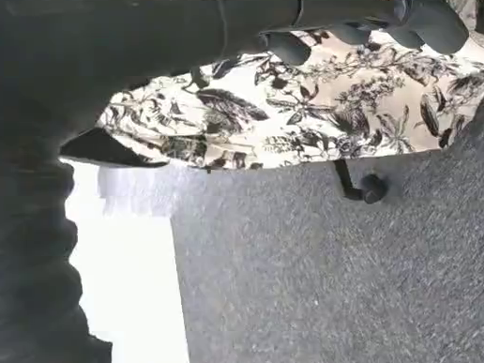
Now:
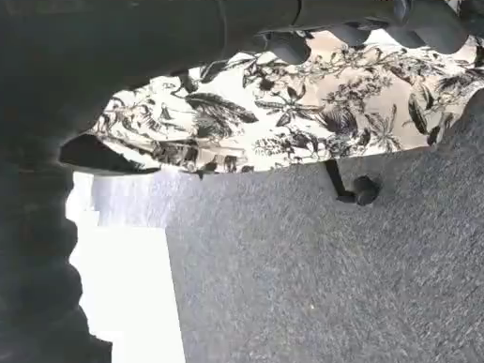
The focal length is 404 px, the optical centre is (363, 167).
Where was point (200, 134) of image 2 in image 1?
[210, 130]
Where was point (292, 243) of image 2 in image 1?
[297, 238]
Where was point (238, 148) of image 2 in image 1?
[247, 145]
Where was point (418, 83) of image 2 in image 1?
[431, 84]
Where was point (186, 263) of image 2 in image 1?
[190, 253]
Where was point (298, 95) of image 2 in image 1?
[311, 94]
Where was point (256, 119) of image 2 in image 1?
[267, 117]
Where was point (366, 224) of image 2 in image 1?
[373, 222]
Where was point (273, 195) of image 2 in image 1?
[279, 190]
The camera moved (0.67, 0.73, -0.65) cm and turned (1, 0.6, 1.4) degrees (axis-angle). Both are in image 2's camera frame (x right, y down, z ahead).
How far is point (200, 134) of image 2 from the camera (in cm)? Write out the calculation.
Match in image 1: (210, 130)
Lens distortion: small
Without the rotation = (210, 130) rotated by (-1, -0.6, -1.4) degrees = (205, 141)
Disparity in y = 141 - 134 = 7 px, too small to triangulate
Depth ≈ 41.4 cm
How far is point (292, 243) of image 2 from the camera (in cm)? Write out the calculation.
Match in image 1: (297, 238)
Lens distortion: small
Without the rotation = (297, 238) rotated by (-1, -0.6, -1.4) degrees = (294, 247)
Disparity in y = 247 - 243 = 4 px, too small to triangulate
Depth ≈ 83.3 cm
